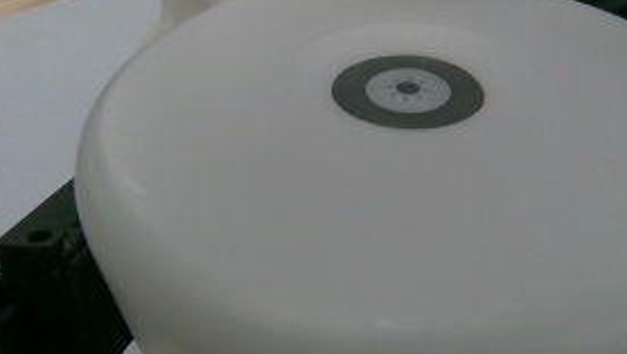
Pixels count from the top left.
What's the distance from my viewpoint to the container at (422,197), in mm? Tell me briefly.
Estimated at 59 millimeters.
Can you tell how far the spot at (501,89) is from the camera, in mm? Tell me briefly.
Maybe 71 millimeters.
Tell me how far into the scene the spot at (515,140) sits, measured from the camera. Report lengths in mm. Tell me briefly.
Close to 64 millimeters.
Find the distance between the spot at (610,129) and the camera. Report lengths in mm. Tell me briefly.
Close to 62 millimeters.
